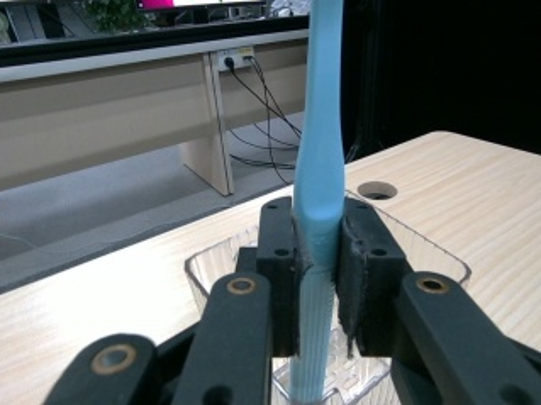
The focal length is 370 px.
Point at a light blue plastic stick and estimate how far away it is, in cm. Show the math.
Pixel: (317, 202)
Opposite edges: (294, 200), (343, 201)
Size in pixels = sqrt((343 - 294)^2 + (201 - 200)^2) = 49 px
Actual size ≈ 1.2 cm
Distance from the camera = focal length * actual size / size in pixels = 370 * 1.2 / 49 = 9.1 cm
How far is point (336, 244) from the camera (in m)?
0.090
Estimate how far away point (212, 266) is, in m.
0.192
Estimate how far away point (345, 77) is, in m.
1.435
